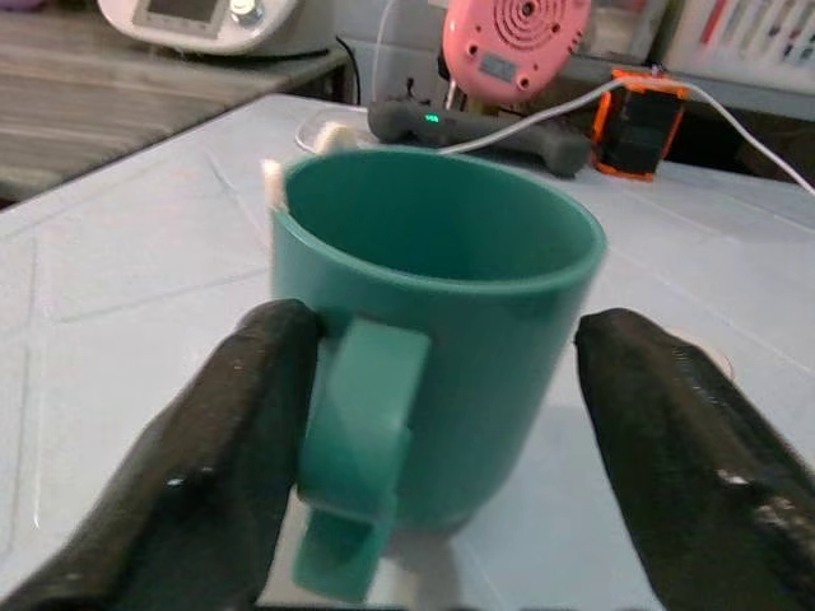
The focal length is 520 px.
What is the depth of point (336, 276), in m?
0.10
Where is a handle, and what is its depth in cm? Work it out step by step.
Pixel: (358, 435)
Opposite edges: (303, 449), (400, 469)
Apparent span = √((400 - 303)² + (469 - 449)²) = 99 px
True span ≈ 1.5 cm
Distance = focal length × true span / apparent span = 520 × 1.5 / 99 = 7.9 cm
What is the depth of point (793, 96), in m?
0.52
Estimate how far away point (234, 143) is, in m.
0.45
